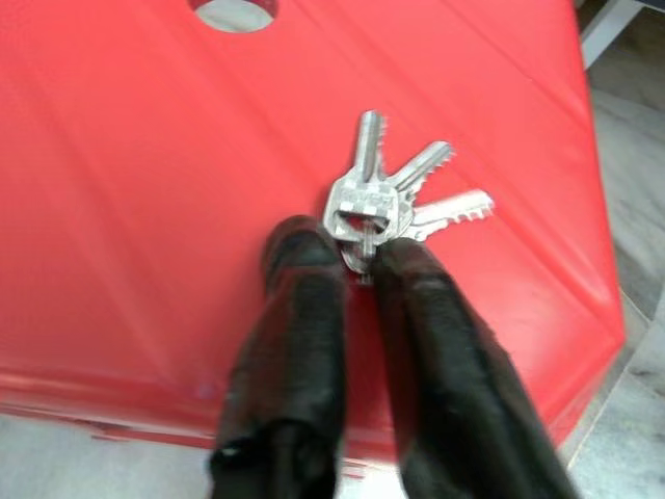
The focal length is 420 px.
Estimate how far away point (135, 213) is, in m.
0.100
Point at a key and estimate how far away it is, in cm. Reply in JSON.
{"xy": [468, 207], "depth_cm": 12.3}
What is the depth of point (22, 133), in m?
0.102
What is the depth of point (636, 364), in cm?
58.2
